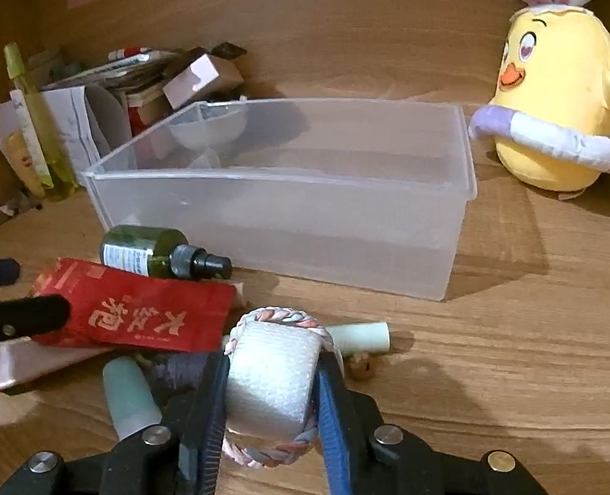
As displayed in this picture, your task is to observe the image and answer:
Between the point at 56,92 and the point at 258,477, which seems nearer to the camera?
the point at 258,477

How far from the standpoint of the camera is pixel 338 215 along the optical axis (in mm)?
199

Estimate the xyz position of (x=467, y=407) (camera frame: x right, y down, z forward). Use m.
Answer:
(0.078, 0.073, 0.153)

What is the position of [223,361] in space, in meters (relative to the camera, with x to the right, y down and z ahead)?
(-0.024, 0.035, 0.109)

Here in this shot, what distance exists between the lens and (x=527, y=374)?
0.16 m

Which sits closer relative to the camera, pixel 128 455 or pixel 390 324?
pixel 128 455

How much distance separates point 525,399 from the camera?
15.0cm

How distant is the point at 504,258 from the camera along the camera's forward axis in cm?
23.7

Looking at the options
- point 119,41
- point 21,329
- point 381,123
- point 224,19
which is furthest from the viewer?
point 119,41

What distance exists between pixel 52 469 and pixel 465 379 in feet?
0.57

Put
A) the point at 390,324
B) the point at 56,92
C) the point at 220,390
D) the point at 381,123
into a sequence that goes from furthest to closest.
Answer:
the point at 56,92 > the point at 381,123 > the point at 390,324 > the point at 220,390

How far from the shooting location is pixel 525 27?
246mm

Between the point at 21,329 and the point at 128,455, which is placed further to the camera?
the point at 21,329

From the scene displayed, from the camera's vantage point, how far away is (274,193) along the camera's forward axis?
0.20 meters

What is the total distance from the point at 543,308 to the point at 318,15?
37.6cm

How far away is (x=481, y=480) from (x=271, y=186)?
0.555 feet

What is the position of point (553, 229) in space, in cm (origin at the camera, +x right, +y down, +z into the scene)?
(20.3, -1.8, 25.7)

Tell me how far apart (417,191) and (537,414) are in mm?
124

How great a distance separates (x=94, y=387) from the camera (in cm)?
17.7

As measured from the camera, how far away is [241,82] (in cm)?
44.1

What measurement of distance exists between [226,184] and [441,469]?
18.2cm

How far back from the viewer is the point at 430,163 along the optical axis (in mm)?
317

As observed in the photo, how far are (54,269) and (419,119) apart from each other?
30.1cm
